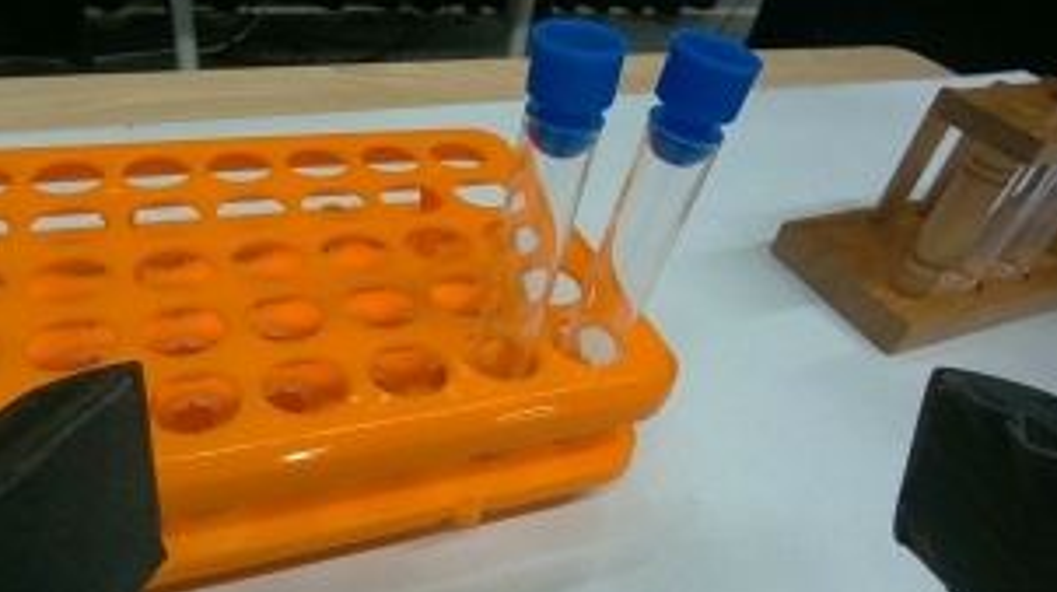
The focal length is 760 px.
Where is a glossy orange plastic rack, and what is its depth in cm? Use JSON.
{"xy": [257, 264], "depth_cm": 19.4}
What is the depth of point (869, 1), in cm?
122.5
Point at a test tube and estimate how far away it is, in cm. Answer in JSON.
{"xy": [708, 71], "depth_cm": 12.8}
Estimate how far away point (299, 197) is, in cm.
21.2
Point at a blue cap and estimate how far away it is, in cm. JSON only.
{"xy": [582, 47], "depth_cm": 13.1}
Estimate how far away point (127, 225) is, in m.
0.193
